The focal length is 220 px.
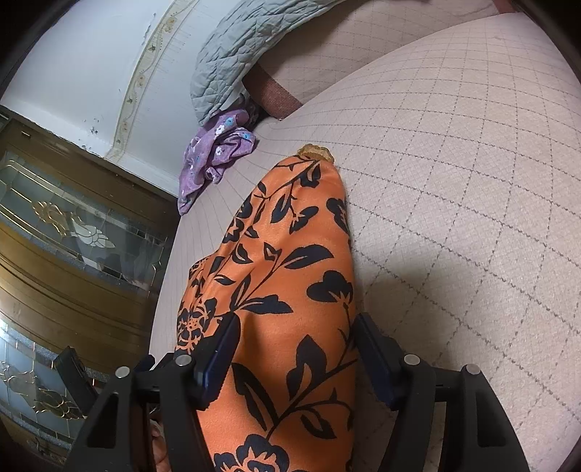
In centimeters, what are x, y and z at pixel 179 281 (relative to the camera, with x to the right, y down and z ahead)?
(-26.1, 10.1, 47.1)

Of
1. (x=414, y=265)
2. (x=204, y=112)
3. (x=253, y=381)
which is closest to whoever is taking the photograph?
(x=253, y=381)

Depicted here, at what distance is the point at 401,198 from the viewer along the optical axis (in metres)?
0.16

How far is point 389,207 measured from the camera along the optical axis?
0.528 feet

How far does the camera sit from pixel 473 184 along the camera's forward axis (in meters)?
0.11

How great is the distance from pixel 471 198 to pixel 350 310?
0.11 metres

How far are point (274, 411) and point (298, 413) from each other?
0.040 ft

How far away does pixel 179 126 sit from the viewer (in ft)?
2.79

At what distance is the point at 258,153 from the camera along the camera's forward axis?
0.45 meters

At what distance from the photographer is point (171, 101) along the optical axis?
72.6cm

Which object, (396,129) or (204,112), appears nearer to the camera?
(396,129)

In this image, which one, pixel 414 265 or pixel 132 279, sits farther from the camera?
pixel 132 279

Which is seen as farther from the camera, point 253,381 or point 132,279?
point 132,279

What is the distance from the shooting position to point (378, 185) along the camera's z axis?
179 millimetres

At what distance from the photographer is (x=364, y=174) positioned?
19.6 cm

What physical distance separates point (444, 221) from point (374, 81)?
0.27 meters

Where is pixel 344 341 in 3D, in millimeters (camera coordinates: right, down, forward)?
(28, 54, 105)

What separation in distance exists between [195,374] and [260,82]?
0.56 m

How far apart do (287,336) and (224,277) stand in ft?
0.29

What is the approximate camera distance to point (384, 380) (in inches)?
2.52

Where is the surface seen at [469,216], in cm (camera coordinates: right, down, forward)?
(11.4, -1.6, 10.9)

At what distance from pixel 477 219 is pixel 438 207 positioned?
0.03 metres

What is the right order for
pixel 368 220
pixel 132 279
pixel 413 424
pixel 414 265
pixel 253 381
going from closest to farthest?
pixel 413 424 → pixel 253 381 → pixel 414 265 → pixel 368 220 → pixel 132 279
